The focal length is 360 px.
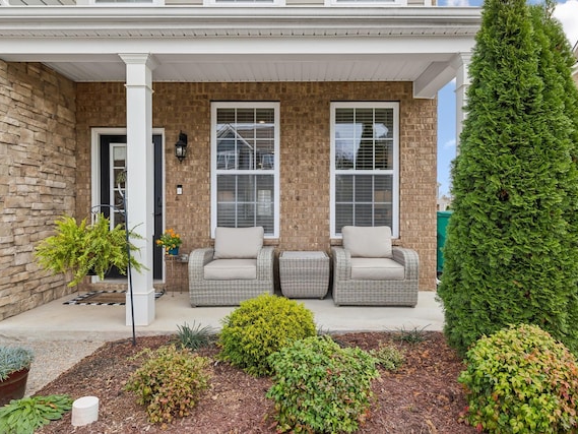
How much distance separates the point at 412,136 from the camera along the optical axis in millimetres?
4846

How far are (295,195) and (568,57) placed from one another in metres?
3.17

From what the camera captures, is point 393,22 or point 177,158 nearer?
point 393,22

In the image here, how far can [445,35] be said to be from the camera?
3439 mm

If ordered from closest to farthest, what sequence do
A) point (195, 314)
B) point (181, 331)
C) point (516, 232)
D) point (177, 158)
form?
point (516, 232), point (181, 331), point (195, 314), point (177, 158)

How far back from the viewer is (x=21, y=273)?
12.7 feet

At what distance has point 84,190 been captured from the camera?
4.87m

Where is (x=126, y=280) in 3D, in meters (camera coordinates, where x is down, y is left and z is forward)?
(0.87, 2.25, 4.94)

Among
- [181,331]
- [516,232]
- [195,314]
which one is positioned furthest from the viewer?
[195,314]

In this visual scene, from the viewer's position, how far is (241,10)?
333cm

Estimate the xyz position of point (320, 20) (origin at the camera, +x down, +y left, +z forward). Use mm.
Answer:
(-1835, -295, 3346)

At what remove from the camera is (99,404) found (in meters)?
2.10

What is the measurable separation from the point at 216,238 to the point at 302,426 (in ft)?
10.4

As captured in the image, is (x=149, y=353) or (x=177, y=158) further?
(x=177, y=158)

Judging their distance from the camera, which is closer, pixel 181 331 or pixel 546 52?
pixel 546 52

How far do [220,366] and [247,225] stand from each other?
260cm

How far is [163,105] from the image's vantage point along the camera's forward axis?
483 cm

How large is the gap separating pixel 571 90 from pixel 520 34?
50cm

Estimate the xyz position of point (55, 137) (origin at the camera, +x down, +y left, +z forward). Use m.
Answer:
(-0.98, 2.88, 4.41)

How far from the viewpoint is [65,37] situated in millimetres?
3456

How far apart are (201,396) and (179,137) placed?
351 centimetres

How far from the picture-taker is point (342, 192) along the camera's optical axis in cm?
496

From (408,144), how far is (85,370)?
4.38m
